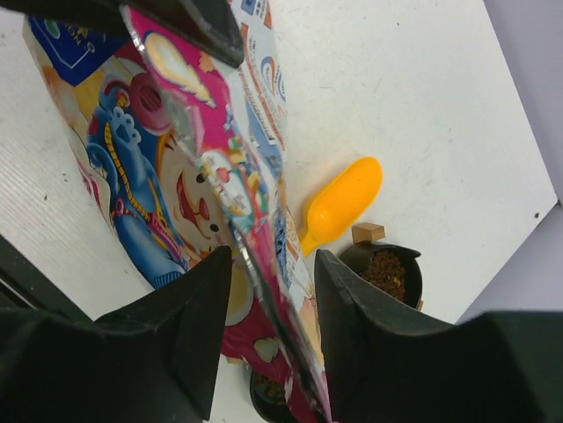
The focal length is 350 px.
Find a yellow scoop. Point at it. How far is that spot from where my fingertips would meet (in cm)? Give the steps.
Where the fingertips would meet: at (272, 254), depth ≈ 14.9 cm
Yellow scoop: at (345, 202), depth ≈ 41.9 cm
Ahead = object depth − fingertip depth = 41.9 − 14.9 = 27.0 cm
Right of the fingertips ≈ 8.2 cm
Down from the fingertips ≈ -2.8 cm
Straight-line distance = √(ahead² + right² + down²) = √(27.0² + 8.2² + (-2.8)²) = 28.4 cm
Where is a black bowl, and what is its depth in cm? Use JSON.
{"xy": [415, 280], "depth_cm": 47.1}
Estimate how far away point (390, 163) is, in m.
0.495
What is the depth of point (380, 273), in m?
0.462
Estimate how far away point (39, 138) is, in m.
0.323
